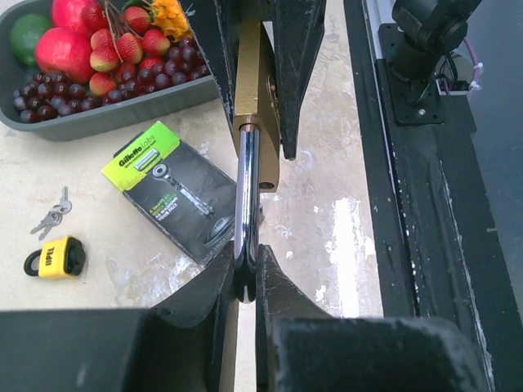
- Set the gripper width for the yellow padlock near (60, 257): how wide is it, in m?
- It's about 0.046 meters across.
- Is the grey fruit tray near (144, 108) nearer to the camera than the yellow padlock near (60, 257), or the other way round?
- The yellow padlock is nearer.
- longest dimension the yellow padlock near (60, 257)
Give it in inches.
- Estimated 2.8 inches.
